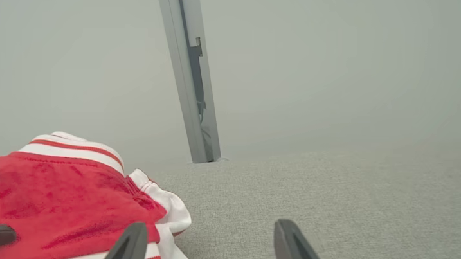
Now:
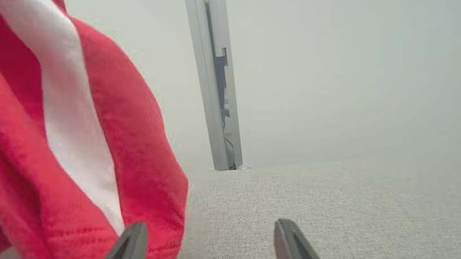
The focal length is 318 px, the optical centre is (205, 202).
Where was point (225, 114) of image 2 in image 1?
[203, 106]
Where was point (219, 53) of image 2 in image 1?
[193, 43]
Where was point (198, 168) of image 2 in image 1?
[174, 161]
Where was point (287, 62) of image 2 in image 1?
[262, 52]
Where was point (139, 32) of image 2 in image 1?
[110, 22]
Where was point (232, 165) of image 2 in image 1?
[210, 157]
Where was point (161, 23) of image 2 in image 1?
[132, 12]
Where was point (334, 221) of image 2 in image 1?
[305, 212]
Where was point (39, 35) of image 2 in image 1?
moved
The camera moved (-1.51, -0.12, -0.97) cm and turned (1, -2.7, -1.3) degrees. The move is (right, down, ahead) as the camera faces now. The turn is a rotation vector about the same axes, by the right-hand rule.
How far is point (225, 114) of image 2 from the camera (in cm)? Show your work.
Match in image 1: (203, 106)
Lens distortion: small
Corrected for the turn = (203, 106) rotated by (-1, 2.7, 1.3) degrees = (220, 112)
Parallax in x = 220 − 225 = -5 px, too small to triangulate
Depth by eye ≈ 69.9 cm
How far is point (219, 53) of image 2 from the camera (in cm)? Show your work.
Match in image 1: (193, 43)
Lens distortion: small
Corrected for the turn = (193, 43) rotated by (-1, 2.7, 1.3) degrees = (212, 50)
Parallax in x = 212 − 219 = -7 px, too small to triangulate
Depth by eye ≈ 63.8 cm
